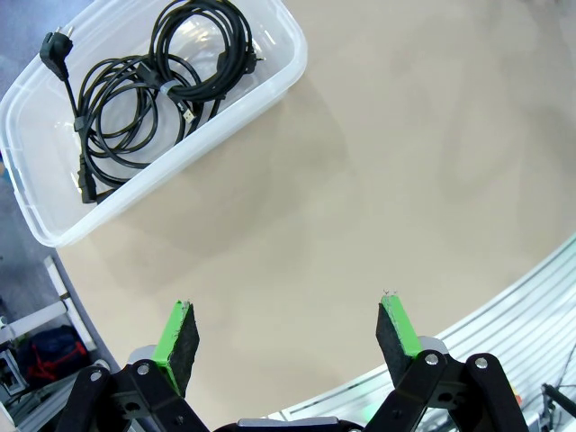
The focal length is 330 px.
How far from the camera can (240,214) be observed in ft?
1.237

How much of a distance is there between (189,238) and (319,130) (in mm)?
200

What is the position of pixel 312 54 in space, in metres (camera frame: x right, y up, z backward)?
(0.032, 0.203, -0.360)

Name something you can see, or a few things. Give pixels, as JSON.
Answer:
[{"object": "clear plastic bin", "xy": [262, 85]}]

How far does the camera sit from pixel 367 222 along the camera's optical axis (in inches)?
14.64

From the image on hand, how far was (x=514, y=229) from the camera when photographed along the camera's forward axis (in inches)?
14.33

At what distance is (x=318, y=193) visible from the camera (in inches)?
14.64

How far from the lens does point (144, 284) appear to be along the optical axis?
389 millimetres

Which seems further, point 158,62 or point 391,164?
point 391,164

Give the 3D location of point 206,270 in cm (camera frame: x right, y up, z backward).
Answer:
(-9.6, -5.8, -38.4)

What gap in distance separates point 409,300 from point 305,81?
293 millimetres

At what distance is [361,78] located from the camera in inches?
14.17

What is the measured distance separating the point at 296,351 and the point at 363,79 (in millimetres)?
343

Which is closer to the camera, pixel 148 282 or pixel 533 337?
pixel 148 282

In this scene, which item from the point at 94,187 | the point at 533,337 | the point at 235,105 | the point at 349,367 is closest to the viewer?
the point at 235,105

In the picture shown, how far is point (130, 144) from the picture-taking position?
1.183 ft

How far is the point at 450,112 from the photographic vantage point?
0.358 metres

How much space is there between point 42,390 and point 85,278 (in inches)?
61.45
